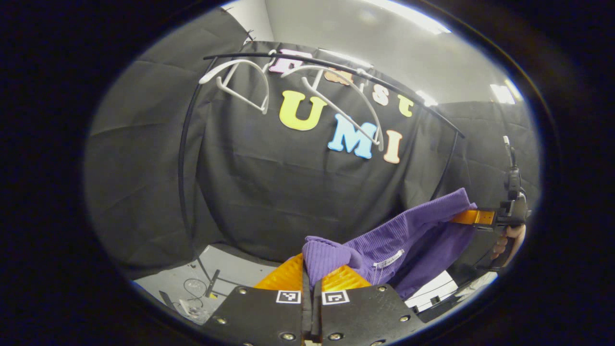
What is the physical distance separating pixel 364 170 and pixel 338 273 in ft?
3.612

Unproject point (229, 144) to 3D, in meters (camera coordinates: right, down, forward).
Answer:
(-0.508, -0.229, 0.873)

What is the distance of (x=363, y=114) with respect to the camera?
1.053 metres

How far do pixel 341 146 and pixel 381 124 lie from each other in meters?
0.436

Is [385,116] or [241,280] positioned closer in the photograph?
[241,280]

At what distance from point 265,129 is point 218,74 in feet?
2.067

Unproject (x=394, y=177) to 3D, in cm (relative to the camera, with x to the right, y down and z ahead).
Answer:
(75.1, 1.2, 118.6)

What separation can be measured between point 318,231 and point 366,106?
117.9 cm

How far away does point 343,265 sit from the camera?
108 mm

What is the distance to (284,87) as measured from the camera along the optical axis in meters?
0.916

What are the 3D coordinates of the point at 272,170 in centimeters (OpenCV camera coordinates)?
(-23.6, -4.0, 97.3)

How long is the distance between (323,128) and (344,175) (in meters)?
0.407

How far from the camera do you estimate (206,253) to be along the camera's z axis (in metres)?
0.823

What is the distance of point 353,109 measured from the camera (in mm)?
1039

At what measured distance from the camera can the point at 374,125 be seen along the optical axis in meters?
1.077

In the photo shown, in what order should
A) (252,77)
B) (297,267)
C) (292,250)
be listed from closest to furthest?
(297,267) → (252,77) → (292,250)

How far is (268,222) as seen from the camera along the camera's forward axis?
0.999 metres

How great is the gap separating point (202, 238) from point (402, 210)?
1.612 metres

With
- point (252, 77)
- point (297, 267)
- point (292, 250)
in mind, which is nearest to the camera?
point (297, 267)

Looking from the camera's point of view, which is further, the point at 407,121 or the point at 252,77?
the point at 407,121

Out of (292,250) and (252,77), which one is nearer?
(252,77)

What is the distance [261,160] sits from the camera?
3.112 feet

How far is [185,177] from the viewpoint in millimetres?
701
